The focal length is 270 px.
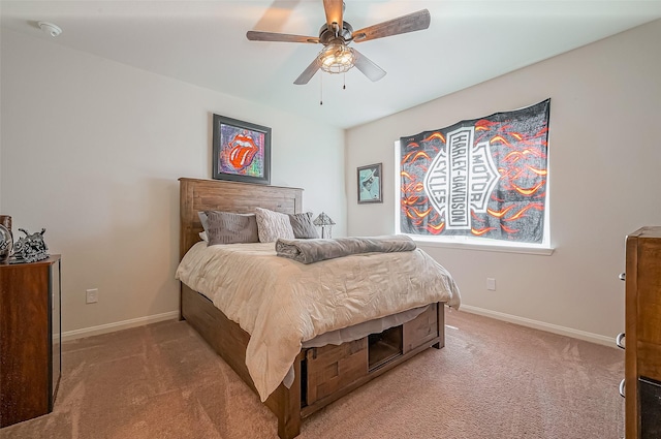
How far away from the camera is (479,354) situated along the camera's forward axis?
2.05 meters

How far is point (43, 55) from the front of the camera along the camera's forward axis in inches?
88.8

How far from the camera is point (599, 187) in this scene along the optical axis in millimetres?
2275

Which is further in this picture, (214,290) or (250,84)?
(250,84)

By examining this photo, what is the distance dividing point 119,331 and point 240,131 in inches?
95.9

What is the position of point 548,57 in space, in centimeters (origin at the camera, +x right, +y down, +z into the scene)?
(206, -153, 252)

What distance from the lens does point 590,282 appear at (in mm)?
2309

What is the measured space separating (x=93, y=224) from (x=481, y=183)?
3.90 m

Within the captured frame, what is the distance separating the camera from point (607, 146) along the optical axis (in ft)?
7.35

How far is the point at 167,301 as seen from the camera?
111 inches

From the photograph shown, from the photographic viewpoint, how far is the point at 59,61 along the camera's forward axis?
2.32m

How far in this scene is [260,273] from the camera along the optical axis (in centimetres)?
149

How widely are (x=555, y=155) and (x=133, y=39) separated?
3873 mm

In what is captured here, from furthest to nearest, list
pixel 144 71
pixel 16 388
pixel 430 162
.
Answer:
1. pixel 430 162
2. pixel 144 71
3. pixel 16 388

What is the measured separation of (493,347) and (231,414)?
199cm

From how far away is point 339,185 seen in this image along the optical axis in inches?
177

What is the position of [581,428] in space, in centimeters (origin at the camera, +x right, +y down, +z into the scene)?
(125, 104, 133)

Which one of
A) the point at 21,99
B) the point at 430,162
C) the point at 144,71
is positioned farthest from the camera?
the point at 430,162

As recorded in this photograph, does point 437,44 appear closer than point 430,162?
Yes

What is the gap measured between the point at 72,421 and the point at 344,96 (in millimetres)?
3538

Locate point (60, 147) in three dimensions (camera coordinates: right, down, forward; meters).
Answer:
(-2.33, -0.62, 2.31)

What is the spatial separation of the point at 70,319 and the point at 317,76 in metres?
3.22
